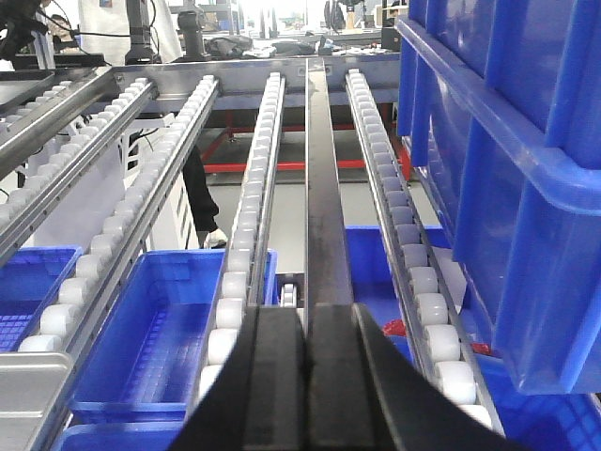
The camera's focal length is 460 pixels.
> What's the range from the camera to pixel 19,306?
(A) 122.9 centimetres
(B) 69.8 centimetres
A
> At what distance from the camera does pixel 88,257 appear?
(A) 160.1 centimetres
(B) 85.4 centimetres
(C) 45.6 centimetres
C
> Of the two, pixel 414,147 and pixel 418,414, which one is farther back?
(A) pixel 414,147
(B) pixel 418,414
A
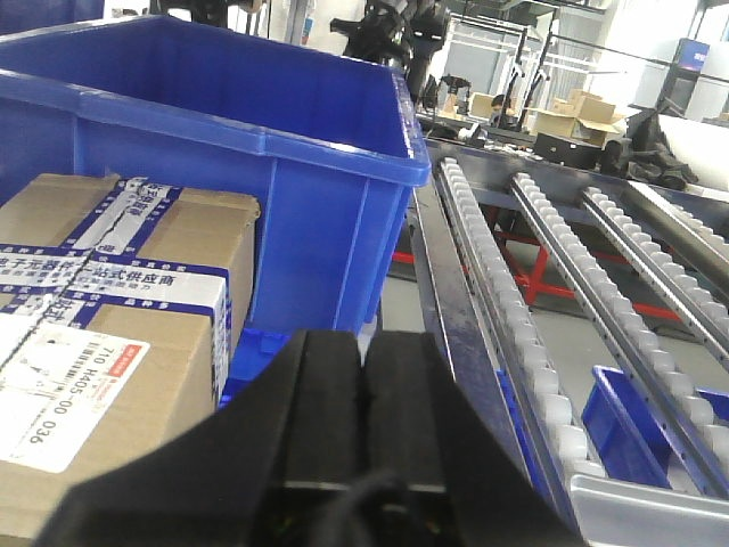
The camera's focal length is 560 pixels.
> What's the range from the camera to pixel 474,220?
(A) 82.9 centimetres
(B) 122.8 centimetres
(C) 55.9 centimetres
A
> At what distance from the camera does pixel 359,468 appear?
(A) 7.9 centimetres
(B) 4.2 centimetres
(C) 14.9 centimetres
A
> Of the two, pixel 522,400 and pixel 344,138, which one is farther back?
(A) pixel 522,400
(B) pixel 344,138
B
